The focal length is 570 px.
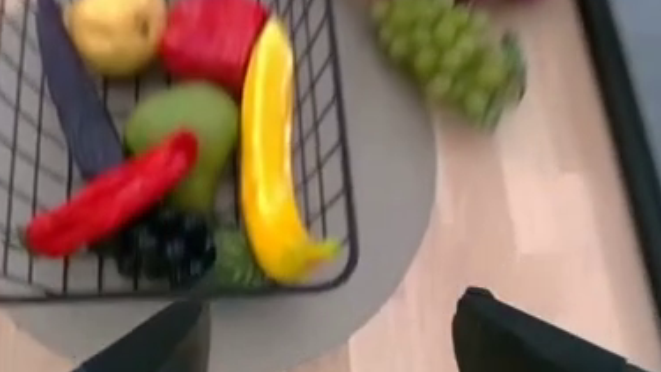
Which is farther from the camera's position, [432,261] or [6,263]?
[432,261]

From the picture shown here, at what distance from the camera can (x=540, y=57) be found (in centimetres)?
55.0

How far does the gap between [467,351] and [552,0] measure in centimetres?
55.1

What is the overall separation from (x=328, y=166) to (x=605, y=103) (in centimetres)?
26.6

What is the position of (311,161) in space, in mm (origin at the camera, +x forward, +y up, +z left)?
(462, 19, 17)

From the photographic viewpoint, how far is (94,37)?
1.320ft

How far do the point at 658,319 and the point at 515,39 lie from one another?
25.4cm

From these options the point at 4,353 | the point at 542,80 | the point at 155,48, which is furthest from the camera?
the point at 542,80

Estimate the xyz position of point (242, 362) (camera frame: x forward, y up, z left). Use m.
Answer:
(0.394, -0.126, 0.063)

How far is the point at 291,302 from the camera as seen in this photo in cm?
41.7

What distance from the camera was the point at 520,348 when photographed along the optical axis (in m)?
0.082

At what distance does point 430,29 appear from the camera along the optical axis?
0.475m

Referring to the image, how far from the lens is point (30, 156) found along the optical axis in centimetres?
41.5

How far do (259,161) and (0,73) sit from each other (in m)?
0.243

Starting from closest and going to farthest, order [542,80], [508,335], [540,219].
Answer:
[508,335]
[540,219]
[542,80]

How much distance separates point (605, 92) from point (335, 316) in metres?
0.323

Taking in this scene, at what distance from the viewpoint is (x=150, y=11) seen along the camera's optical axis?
0.417 meters

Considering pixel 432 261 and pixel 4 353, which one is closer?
pixel 4 353

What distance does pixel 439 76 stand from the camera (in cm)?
47.1

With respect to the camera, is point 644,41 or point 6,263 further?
point 644,41

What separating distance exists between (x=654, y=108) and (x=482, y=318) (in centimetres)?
182.9

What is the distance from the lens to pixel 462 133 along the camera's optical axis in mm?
503

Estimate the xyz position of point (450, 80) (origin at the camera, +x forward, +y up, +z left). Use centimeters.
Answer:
(47.2, 8.3, -9.3)
